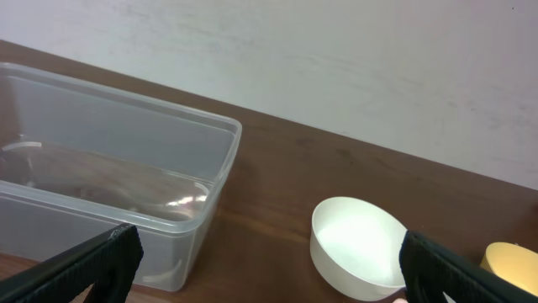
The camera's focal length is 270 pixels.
Is the white cup located at x=357, y=232's center x pixel coordinate less than the yellow cup located at x=510, y=261's?
yes
Dragging a cursor across the photo from the right edge to the left edge, which would it pass first, the white cup located at x=357, y=232 or the yellow cup located at x=510, y=261?
the yellow cup
